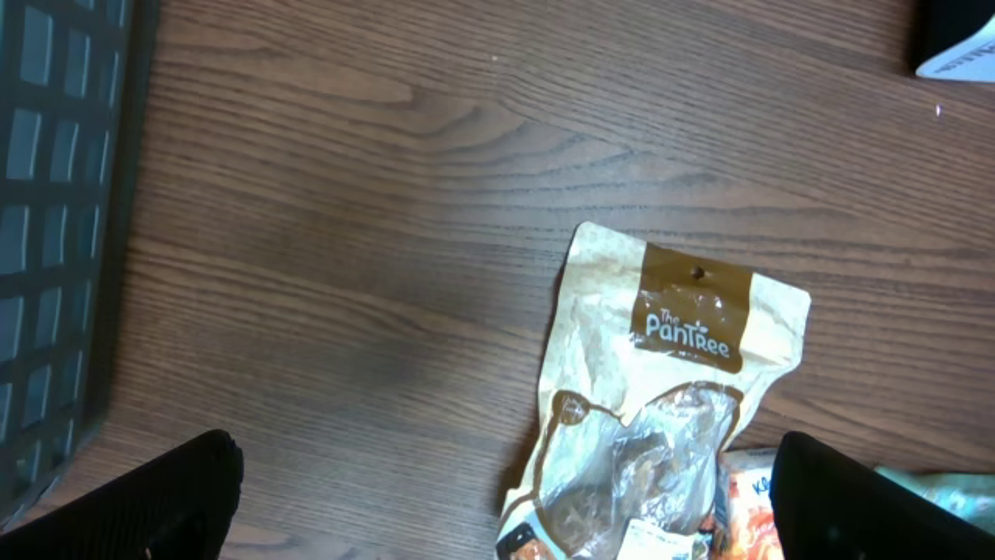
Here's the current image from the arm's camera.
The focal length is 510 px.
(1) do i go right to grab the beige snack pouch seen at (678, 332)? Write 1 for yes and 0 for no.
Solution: 1
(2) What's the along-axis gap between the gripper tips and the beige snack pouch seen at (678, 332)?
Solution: The beige snack pouch seen at (678, 332) is 17.7 cm ahead.
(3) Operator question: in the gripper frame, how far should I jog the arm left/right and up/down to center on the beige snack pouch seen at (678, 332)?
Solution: To center the beige snack pouch seen at (678, 332) on the tool axis, the gripper moves 10.4 cm to the right and 8.1 cm down.
